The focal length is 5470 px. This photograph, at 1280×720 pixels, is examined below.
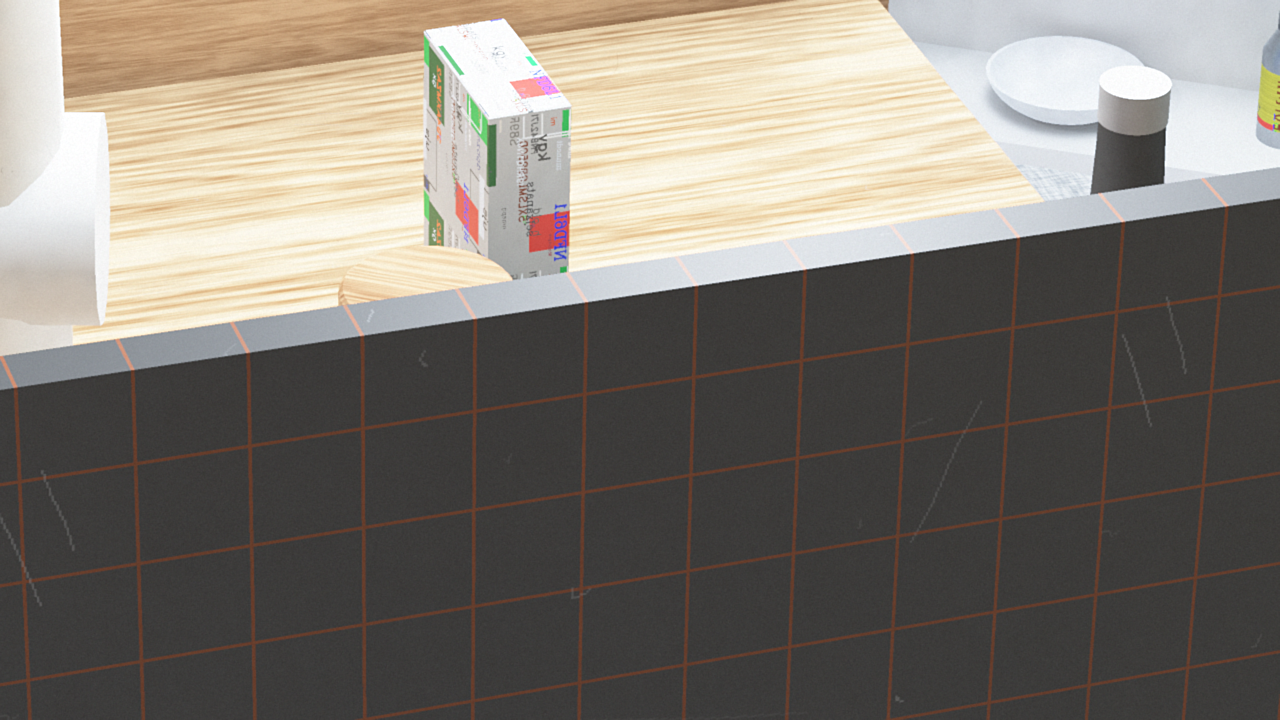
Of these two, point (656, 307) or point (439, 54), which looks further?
point (439, 54)

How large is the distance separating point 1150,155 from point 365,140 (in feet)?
2.230

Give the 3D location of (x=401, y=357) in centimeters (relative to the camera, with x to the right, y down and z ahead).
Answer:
(-7.5, -0.1, 171.2)

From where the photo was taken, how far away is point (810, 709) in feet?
6.019

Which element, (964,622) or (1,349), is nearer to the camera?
(964,622)

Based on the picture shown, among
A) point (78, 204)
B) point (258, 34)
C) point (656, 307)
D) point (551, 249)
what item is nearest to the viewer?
point (656, 307)

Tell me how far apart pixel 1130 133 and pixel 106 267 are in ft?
1.585

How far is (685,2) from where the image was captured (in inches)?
117.76

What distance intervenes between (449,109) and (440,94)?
13 mm

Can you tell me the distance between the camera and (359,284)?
97.59 inches

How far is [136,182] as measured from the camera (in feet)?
9.242

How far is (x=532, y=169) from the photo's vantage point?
2537 millimetres

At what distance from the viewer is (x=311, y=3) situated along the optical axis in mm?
2915

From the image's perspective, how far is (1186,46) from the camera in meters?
4.459

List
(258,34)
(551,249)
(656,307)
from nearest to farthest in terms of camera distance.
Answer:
1. (656,307)
2. (551,249)
3. (258,34)

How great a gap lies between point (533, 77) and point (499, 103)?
3.1 centimetres

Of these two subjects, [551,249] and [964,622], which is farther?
[551,249]

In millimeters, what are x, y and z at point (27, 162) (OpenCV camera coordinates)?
(-266, -86, 2376)

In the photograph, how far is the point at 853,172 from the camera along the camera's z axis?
284.2 cm

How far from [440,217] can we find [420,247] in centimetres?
10.6

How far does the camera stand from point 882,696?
1.842 m

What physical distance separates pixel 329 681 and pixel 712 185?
1.089m

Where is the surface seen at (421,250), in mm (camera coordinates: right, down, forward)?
(-100, -50, 2507)
